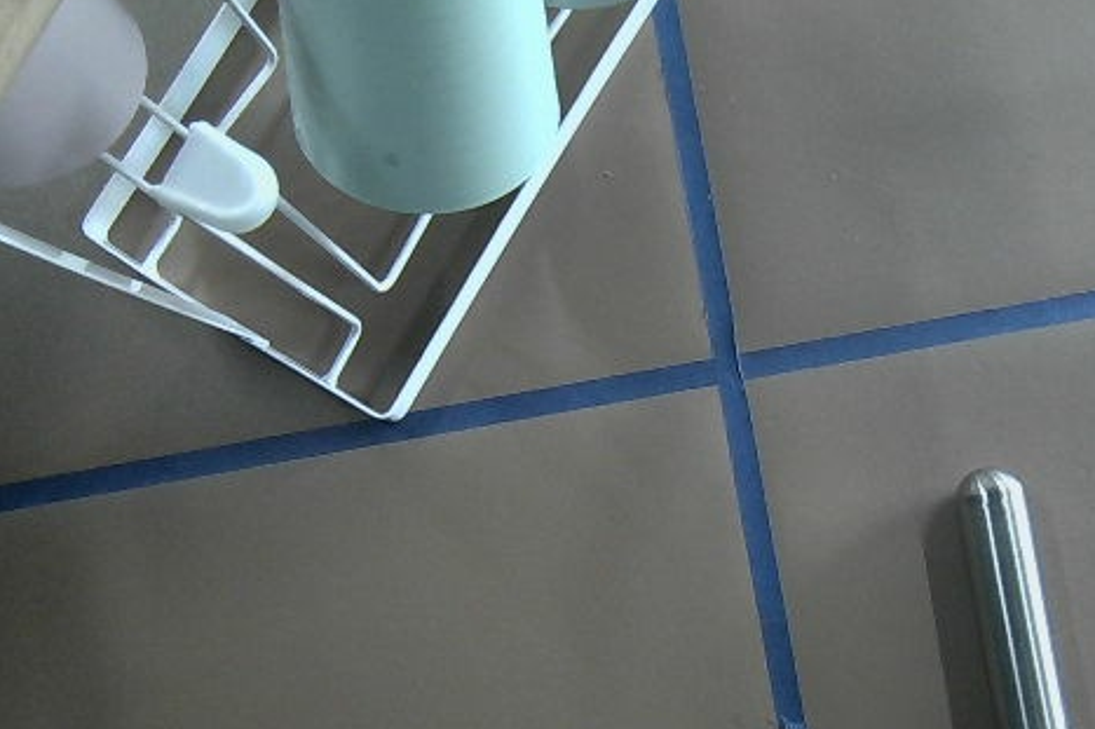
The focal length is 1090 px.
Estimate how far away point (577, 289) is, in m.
0.399
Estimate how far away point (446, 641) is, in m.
0.396
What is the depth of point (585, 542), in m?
0.397
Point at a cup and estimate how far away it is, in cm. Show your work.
Position in the image: (418, 52)
Edge pixels: (290, 76), (549, 48)
Apparent size = sqrt((549 - 290)**2 + (76 - 48)**2) = 261 px
Actual size ~ 6.7 cm
Distance = focal length * actual size / apparent size = 1090 * 6.7 / 261 = 28.0 cm
